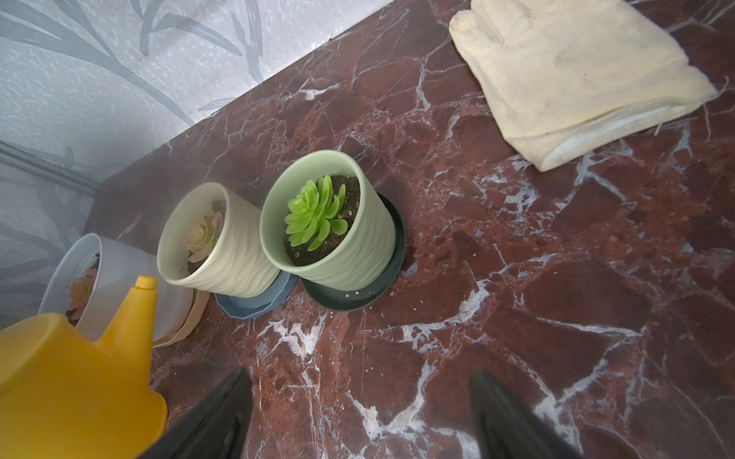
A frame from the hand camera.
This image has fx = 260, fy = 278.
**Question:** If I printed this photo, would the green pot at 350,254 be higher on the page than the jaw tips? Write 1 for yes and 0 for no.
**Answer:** 1

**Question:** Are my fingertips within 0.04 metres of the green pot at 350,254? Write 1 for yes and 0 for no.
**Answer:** 0

